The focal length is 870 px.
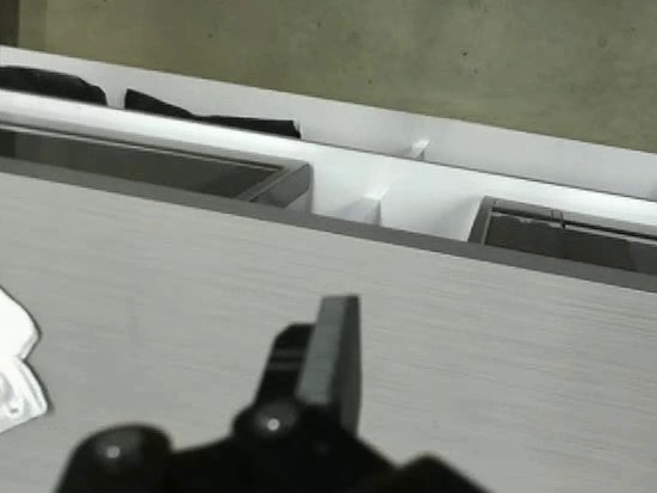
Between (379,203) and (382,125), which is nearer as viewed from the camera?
(379,203)

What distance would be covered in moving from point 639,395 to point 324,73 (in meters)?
1.154

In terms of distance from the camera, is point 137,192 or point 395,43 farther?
point 395,43

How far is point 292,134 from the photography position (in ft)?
4.545

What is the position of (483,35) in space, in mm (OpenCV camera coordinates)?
(272, -371, 1507)

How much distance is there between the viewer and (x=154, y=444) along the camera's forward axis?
0.111 metres

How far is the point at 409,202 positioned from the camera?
3.342 feet

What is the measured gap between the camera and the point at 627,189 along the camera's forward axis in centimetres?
132.6

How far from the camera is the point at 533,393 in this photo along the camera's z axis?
1.889ft

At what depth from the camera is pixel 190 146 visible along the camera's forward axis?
106.3 centimetres

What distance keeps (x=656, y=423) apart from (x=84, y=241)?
41.3cm

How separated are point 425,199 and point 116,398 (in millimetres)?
475

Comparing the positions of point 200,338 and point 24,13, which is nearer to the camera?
point 200,338

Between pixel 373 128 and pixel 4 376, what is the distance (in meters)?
0.843

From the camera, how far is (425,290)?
583 millimetres

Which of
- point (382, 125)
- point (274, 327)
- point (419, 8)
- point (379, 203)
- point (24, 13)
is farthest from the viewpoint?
point (24, 13)

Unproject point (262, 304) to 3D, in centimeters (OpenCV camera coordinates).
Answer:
(-4.4, 4.0, 61.6)

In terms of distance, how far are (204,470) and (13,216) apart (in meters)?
0.577

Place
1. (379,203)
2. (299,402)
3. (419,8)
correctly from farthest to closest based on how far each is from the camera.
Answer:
1. (419,8)
2. (379,203)
3. (299,402)

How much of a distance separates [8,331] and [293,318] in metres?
0.212

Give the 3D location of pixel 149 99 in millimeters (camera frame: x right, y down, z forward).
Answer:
(-287, -240, 1468)

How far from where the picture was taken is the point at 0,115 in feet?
3.676

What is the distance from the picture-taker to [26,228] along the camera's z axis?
25.67 inches
